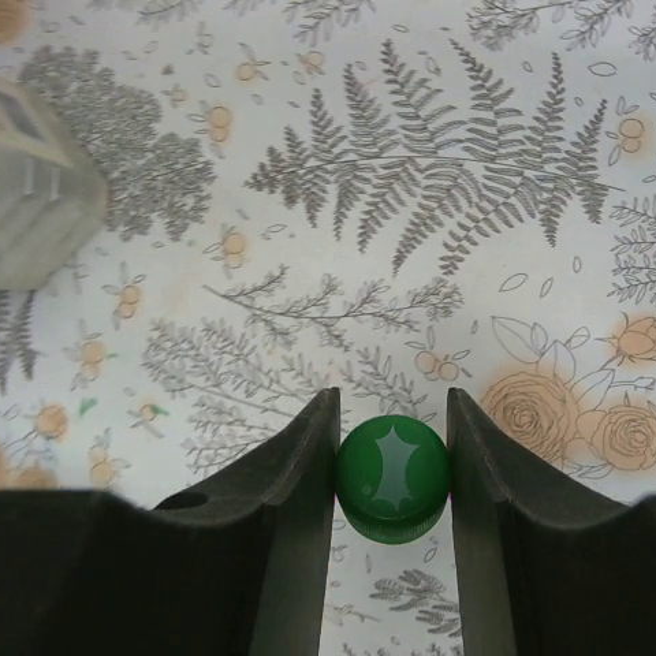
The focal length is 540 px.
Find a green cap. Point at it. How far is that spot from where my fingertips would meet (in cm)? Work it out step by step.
Where the fingertips would meet: pixel (394, 403), depth ≈ 14.9 cm
Green cap: pixel (394, 470), depth ≈ 13.0 cm
Forward = object depth - fingertip depth = 13.0 - 14.9 = -1.9 cm
Right of the fingertips ≈ 0.0 cm
Down from the fingertips ≈ 1.4 cm
Distance = √(forward² + right² + down²) = √((-1.9)² + 0.0² + 1.4²) = 2.4 cm
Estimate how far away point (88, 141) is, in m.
0.267
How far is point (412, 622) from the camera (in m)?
0.235
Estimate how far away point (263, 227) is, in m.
0.247
